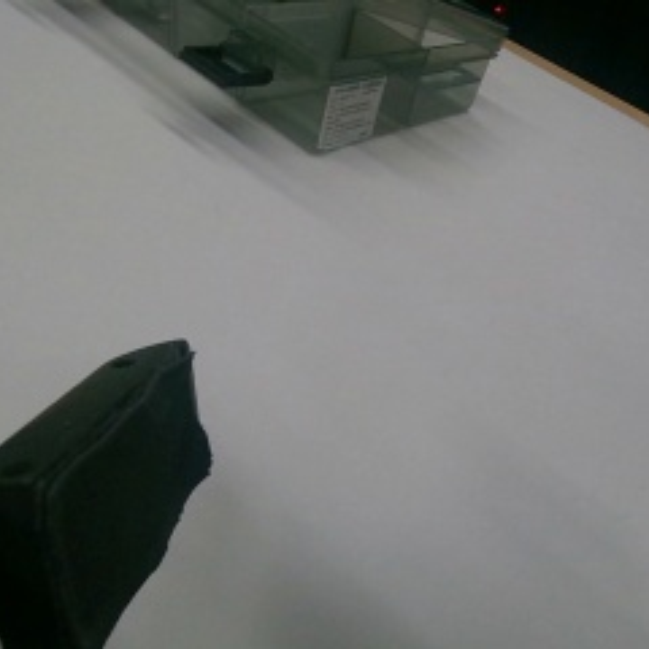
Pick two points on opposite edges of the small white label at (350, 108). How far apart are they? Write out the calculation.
True size: about 3.0 cm
Edges: (343, 144), (358, 78)
Size in pixels = sqrt((358 - 343)^2 + (144 - 78)^2) = 68 px
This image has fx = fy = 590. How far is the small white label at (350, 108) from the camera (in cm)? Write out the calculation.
Depth = focal length * true size / size in pixels = 590 * 3.0 / 68 = 26.0 cm
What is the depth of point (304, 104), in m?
0.240
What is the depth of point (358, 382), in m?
0.172
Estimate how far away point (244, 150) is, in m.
0.241
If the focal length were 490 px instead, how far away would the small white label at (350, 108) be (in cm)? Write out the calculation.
Depth = focal length * true size / size in pixels = 490 * 3.0 / 68 = 21.6 cm
